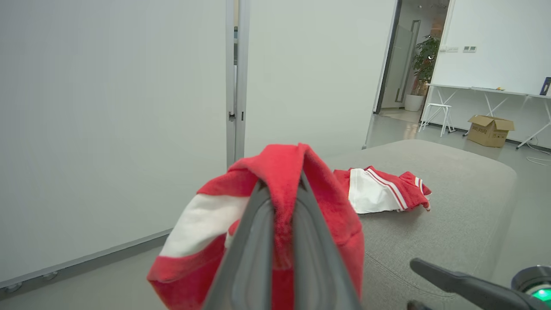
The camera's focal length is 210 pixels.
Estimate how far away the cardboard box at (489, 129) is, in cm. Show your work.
True size: about 34.2 cm
Edges: (487, 145), (492, 117)
Size in pixels = sqrt((492 - 487)^2 + (145 - 117)^2) = 28 px
Depth = focal length * true size / size in pixels = 210 * 34.2 / 28 = 256.5 cm
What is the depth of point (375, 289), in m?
0.382
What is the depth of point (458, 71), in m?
2.955
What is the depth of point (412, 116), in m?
4.209
